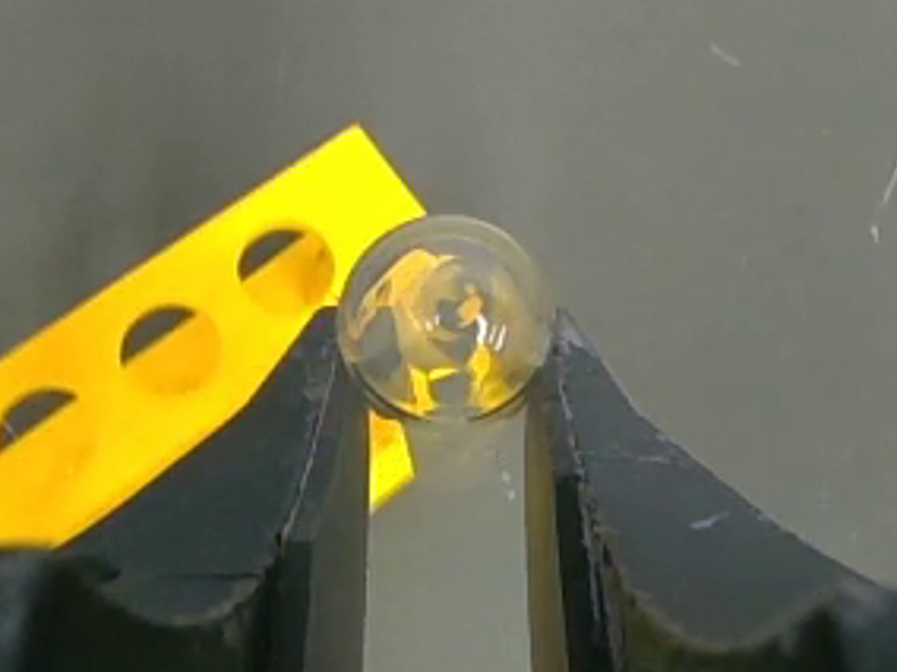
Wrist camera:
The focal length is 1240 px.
Query: Check whether the vial at (443, 320) measures more than 50 millimetres from side to side. Format: JSON
Result: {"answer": false}
Query: distance camera the vial at (443, 320)
[mm] A rough figure will do. Format: JSON
Result: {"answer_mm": 132}
